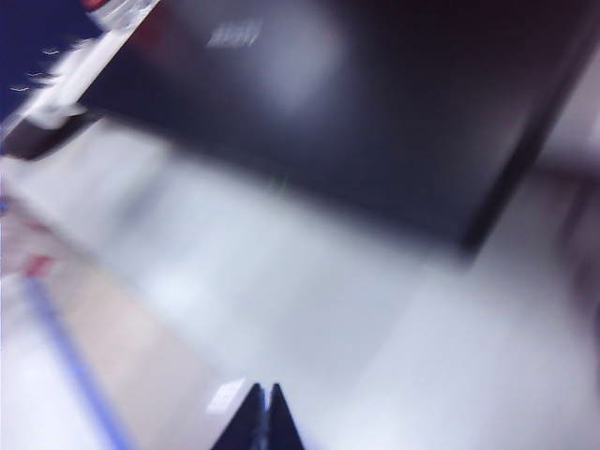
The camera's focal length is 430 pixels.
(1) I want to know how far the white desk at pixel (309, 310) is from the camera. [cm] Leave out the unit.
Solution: 22.1
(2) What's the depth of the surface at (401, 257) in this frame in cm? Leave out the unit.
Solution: 21.0
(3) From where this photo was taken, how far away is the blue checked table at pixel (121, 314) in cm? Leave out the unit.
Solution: blue checked table not found
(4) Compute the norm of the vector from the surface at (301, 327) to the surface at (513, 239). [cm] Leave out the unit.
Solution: 10.8
